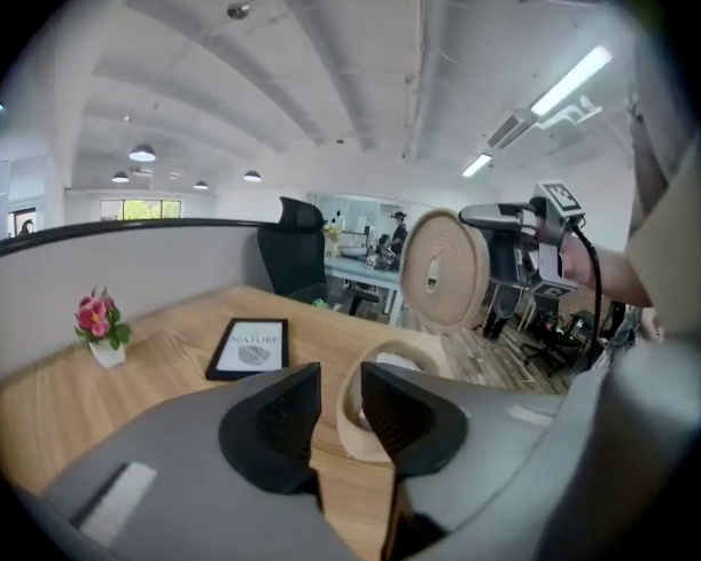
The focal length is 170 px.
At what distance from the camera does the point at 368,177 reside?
15.628 ft

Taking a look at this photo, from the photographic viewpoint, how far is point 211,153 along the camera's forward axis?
4017 mm

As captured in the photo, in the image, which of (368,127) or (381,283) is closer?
(381,283)

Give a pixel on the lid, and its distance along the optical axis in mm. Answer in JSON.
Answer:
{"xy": [445, 270], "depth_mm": 269}

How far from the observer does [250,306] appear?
50.8 cm

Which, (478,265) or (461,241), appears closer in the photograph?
(478,265)

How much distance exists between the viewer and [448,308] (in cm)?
26.4

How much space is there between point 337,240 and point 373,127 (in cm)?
395.0

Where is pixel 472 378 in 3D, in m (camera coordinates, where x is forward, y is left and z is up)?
(1.339, -1.171, -0.930)

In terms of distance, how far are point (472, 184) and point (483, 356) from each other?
4940 mm

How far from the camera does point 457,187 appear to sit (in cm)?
431.3

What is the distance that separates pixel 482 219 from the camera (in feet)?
0.638

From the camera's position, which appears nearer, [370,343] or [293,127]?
[370,343]

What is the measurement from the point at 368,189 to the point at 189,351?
5517mm

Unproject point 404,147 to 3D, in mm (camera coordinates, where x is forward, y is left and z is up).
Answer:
(3719, -1403, 3414)

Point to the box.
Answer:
(350, 419)

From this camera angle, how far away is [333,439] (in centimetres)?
19.2

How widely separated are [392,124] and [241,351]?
4.895m

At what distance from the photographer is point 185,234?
42.2 cm
